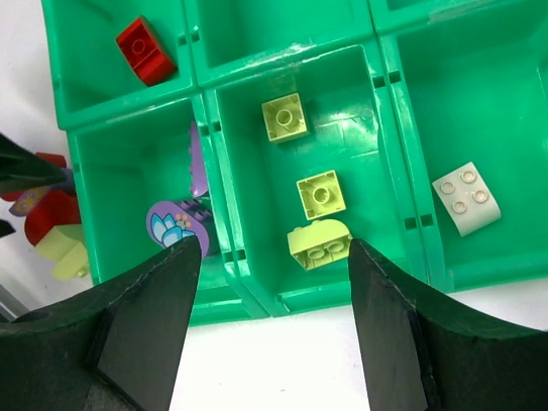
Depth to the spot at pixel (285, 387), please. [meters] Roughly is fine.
Its depth is about 0.35 meters.
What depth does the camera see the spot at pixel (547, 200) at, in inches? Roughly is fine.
I'd estimate 11 inches.
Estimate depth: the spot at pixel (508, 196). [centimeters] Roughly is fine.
The spot at pixel (508, 196) sits about 29 centimeters away.
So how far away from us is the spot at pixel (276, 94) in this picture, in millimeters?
Around 304 millimeters.
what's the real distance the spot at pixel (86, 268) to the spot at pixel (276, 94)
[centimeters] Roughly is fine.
~24 centimeters
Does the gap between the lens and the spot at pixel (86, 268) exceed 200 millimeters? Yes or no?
Yes.
